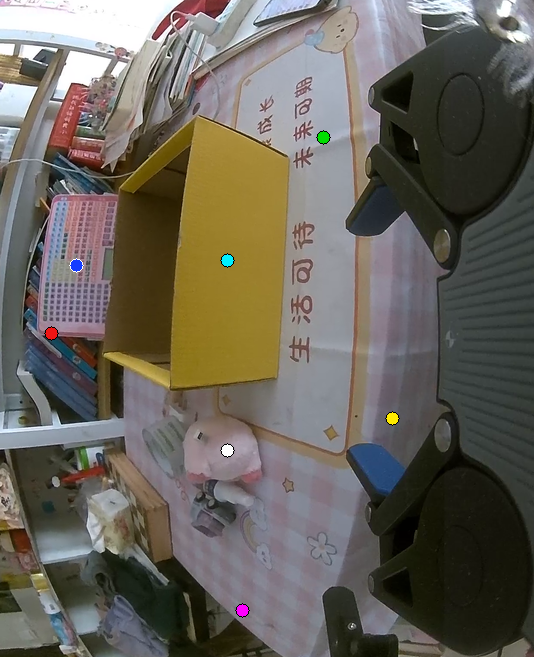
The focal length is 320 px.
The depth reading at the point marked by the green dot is 0.290 m.
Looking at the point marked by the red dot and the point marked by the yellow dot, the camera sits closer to the point marked by the yellow dot.
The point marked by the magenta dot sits 0.368 m from the camera.
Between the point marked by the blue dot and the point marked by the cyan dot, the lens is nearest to the point marked by the cyan dot.
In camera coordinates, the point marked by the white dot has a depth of 0.307 m.
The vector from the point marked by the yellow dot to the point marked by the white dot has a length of 0.163 m.
